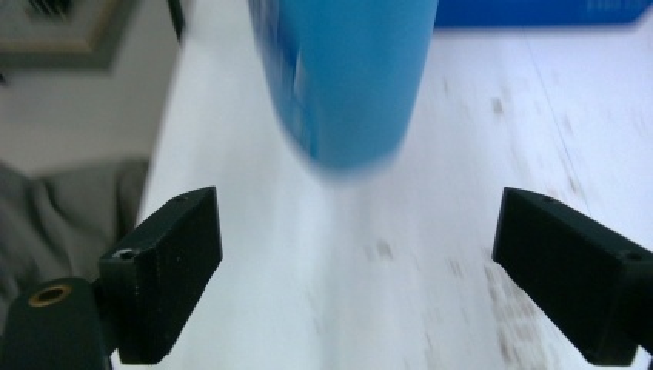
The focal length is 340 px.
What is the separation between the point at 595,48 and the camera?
0.902ft

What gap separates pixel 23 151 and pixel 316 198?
4.157ft

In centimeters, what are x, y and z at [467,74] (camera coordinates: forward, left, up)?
(26.9, -11.4, 8.8)

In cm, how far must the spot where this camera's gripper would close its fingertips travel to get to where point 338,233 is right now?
10.8

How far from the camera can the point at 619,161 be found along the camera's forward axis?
231 millimetres

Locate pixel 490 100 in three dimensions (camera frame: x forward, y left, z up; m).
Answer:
(0.256, -0.127, 0.064)

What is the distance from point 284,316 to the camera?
197mm

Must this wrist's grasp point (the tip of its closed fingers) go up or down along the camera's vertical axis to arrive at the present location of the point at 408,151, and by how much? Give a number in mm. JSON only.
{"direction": "up", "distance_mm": 30}

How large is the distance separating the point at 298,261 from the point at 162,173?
12.0 cm

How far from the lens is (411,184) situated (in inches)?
9.04

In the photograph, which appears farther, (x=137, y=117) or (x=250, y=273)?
(x=137, y=117)

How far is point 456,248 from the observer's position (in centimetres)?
20.9

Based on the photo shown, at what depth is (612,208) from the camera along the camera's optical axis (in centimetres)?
21.7

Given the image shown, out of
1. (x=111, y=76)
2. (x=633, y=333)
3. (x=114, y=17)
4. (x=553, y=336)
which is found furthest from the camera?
(x=114, y=17)

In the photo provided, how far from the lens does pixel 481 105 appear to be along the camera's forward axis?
0.837 feet

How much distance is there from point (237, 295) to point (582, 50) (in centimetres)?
32.8

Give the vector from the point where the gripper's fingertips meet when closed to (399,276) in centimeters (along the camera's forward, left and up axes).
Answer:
(9.1, -3.6, -5.0)

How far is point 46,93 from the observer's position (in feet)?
3.77

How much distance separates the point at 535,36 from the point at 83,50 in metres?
1.47

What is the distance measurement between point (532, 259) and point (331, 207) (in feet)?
0.49

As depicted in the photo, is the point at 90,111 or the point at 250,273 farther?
the point at 90,111

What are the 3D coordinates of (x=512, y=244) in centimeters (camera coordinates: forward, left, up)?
(9.3, -5.2, -1.7)

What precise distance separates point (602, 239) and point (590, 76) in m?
0.27

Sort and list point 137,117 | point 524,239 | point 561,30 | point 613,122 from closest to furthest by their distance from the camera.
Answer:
point 524,239
point 613,122
point 561,30
point 137,117

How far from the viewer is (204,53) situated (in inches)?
11.48

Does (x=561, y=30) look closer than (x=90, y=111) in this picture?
Yes

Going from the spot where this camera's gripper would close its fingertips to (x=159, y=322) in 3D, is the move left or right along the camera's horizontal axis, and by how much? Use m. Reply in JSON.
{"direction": "left", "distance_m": 0.043}
